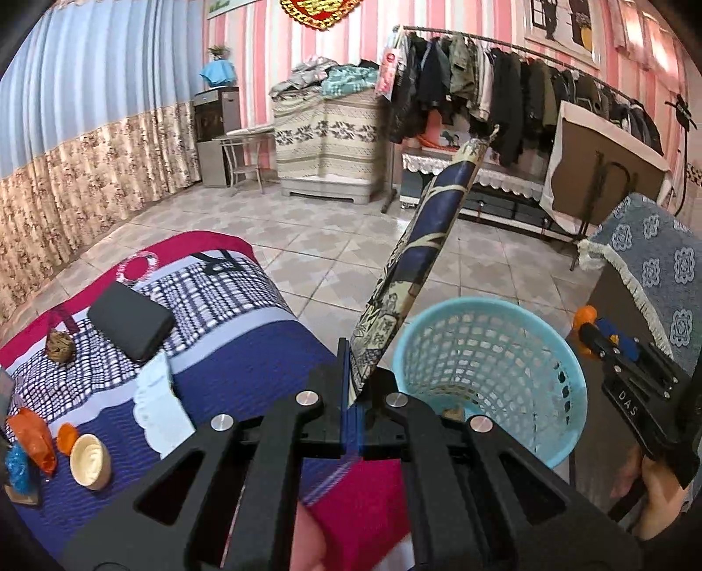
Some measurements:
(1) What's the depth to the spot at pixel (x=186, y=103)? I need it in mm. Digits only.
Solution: 1933
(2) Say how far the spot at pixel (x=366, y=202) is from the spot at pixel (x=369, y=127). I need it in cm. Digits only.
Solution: 55.7
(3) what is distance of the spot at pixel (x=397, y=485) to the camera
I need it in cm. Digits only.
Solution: 16.5
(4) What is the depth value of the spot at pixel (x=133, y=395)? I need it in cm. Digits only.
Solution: 20.0
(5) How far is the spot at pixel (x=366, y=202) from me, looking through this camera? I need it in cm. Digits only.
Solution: 194.2
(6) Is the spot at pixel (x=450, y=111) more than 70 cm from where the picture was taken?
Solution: Yes.
